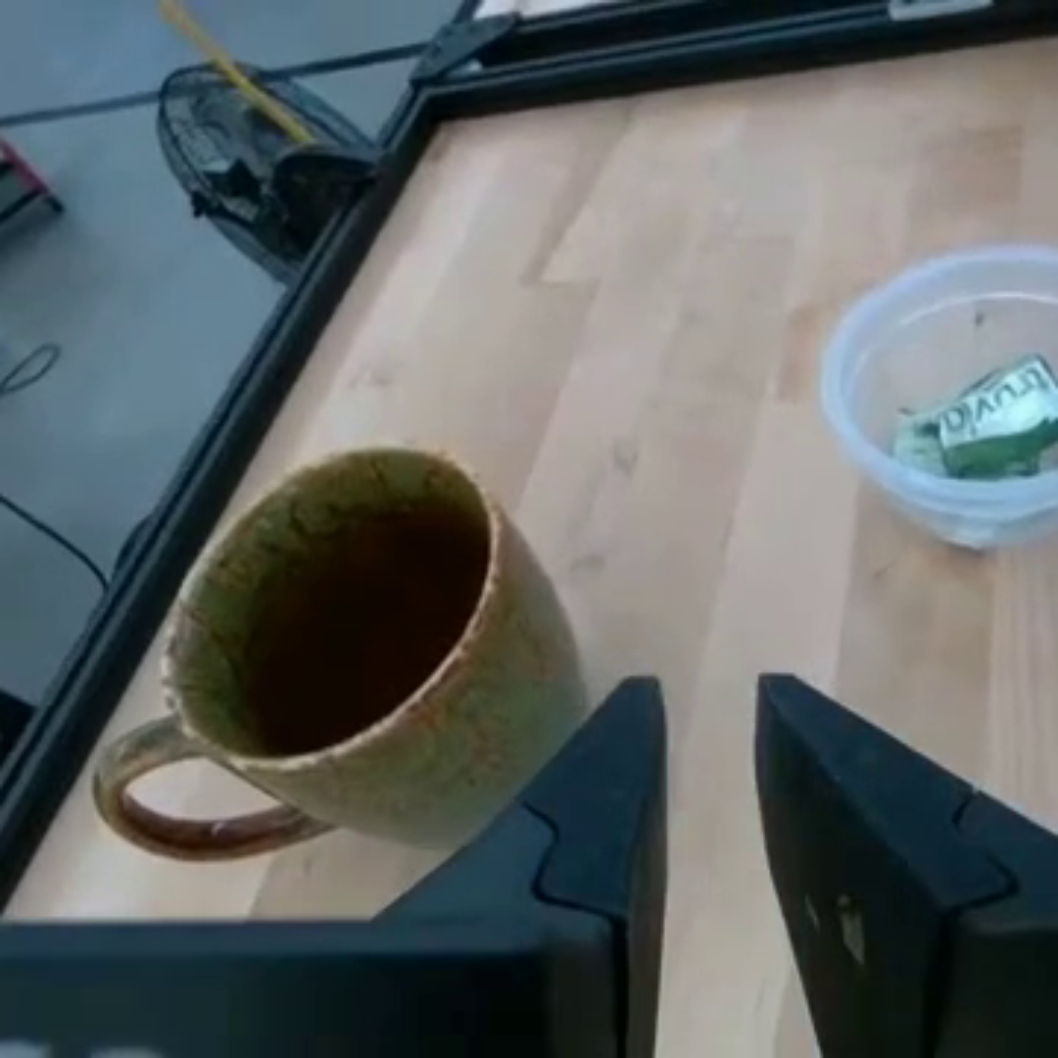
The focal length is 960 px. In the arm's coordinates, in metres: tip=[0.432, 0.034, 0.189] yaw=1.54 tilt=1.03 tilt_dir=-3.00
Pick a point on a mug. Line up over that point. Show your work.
Mug: pixel (348, 653)
Going straight down, the gripper lands at: (850, 1030)
Gap right in the image: about -0.138 m
Gap up in the image: about 0.108 m
Image right, in the arm's axes = (cos(yaw), sin(yaw)) = (cos(1.54), sin(1.54)) = (0.031, 1.000)
Image up, in the arm's axes = (-sin(yaw), cos(yaw)) = (-1.000, 0.031)
Move = gap right * image right + gap up * image up = -0.138 * (0.031, 1.000) + 0.108 * (-1.000, 0.031) = (-0.112, -0.135) m
Target = tip + move = (0.432, 0.034) + (-0.112, -0.135) = (0.320, -0.101) m
Length of the move = sqrt((-0.112)^2 + (-0.135)^2) = 0.175 m
Lined up before the move (within 0.02 m)? 0.175 >= 0.02, so no
